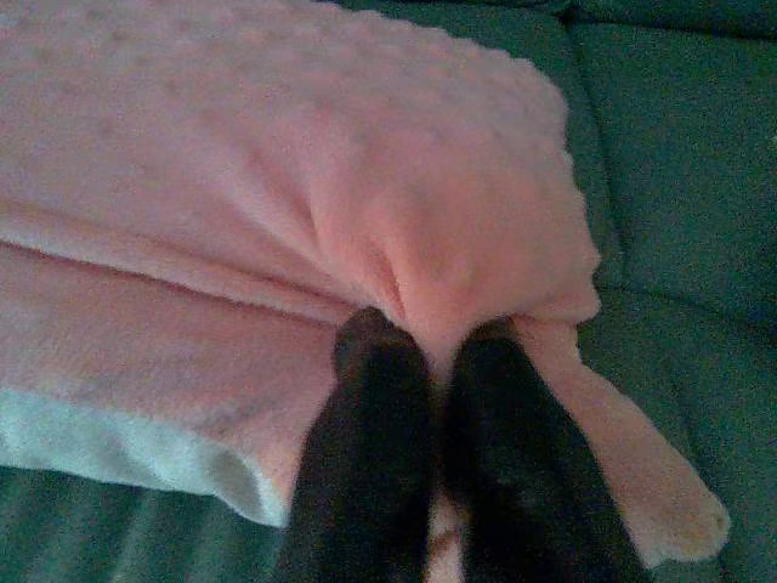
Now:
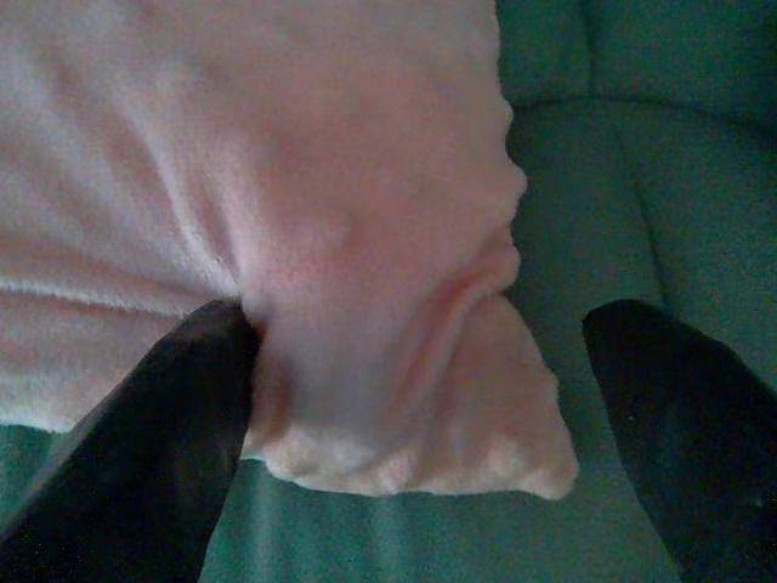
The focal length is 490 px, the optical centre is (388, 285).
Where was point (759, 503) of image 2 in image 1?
on the gripper
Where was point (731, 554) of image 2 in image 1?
on the gripper
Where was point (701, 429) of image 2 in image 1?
on the gripper
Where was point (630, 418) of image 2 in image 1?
on the gripper
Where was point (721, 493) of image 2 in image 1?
on the gripper
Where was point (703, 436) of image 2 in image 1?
on the gripper
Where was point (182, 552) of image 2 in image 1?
on the gripper
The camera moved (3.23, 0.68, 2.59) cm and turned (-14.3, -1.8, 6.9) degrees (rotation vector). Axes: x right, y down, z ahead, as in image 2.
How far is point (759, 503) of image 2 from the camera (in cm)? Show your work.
Same point in image 1: it moves with the camera, so can't triangulate
Depth ≈ 5.7 cm
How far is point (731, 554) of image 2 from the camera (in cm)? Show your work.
Same point in image 1: it moves with the camera, so can't triangulate
Depth ≈ 6.2 cm
